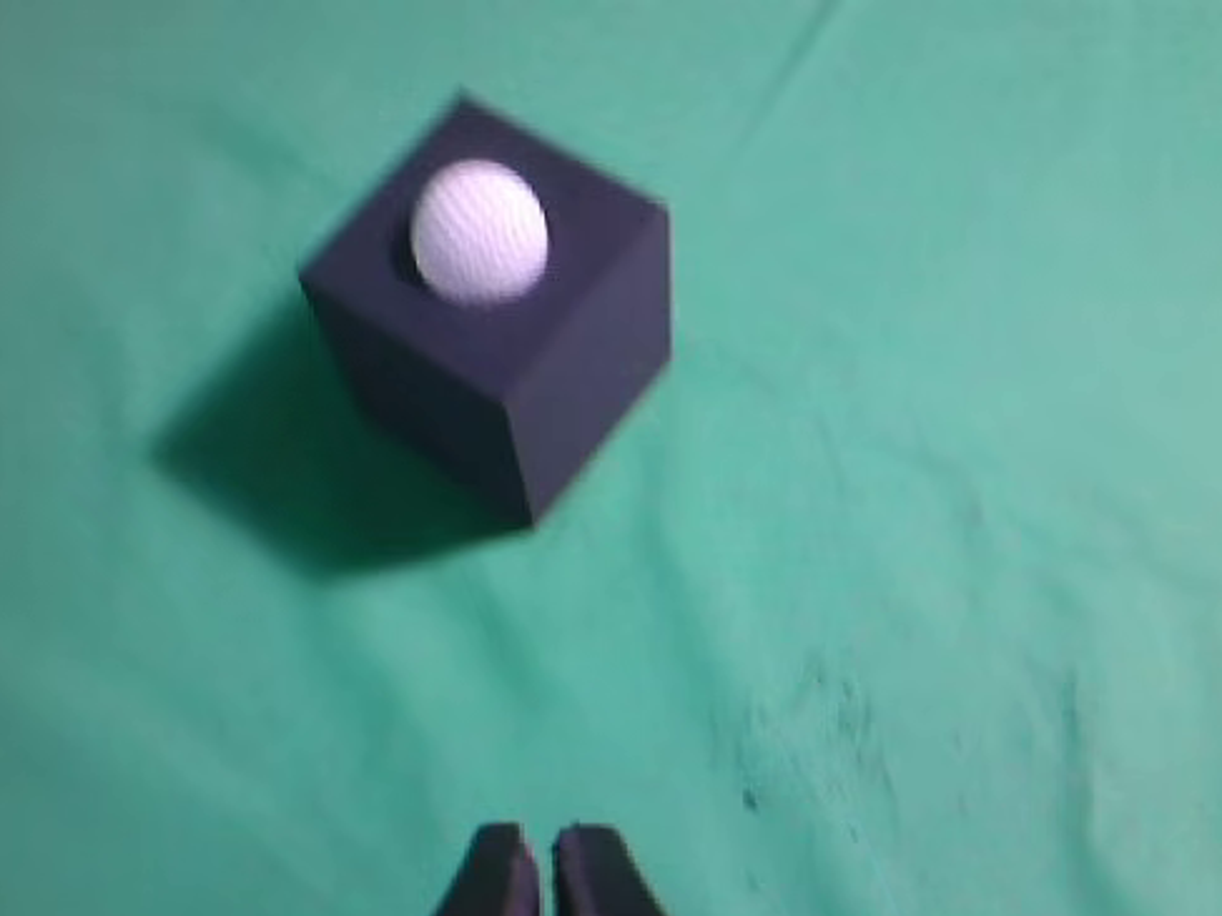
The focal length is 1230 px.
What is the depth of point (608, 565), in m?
0.411
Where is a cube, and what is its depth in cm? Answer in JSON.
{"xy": [508, 390], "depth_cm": 34.4}
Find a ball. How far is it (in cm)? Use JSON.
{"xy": [480, 237], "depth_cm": 35.1}
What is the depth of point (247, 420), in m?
0.448
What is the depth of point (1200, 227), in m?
0.440
